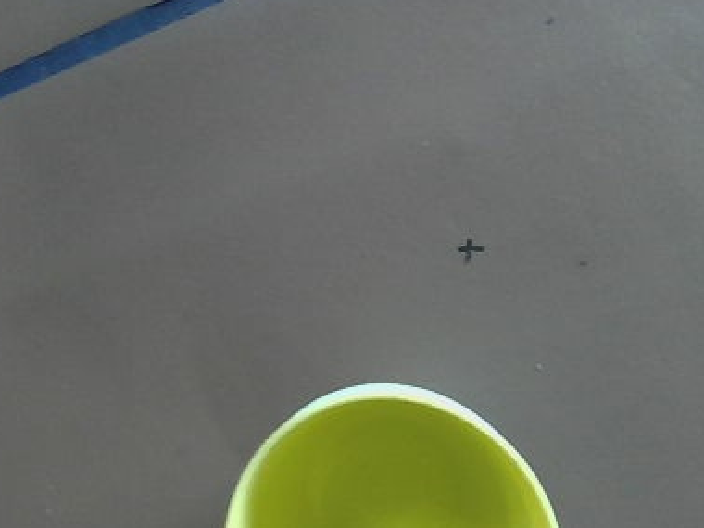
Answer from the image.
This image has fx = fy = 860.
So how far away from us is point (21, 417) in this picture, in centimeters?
Approx. 30.6 cm.
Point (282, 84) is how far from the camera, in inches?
Approx. 12.1 in.
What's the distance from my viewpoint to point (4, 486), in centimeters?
Approx. 30.6 cm.
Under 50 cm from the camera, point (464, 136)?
Yep.
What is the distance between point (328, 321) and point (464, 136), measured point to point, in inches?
Approx. 3.2 in.
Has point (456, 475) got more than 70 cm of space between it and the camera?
Nope.
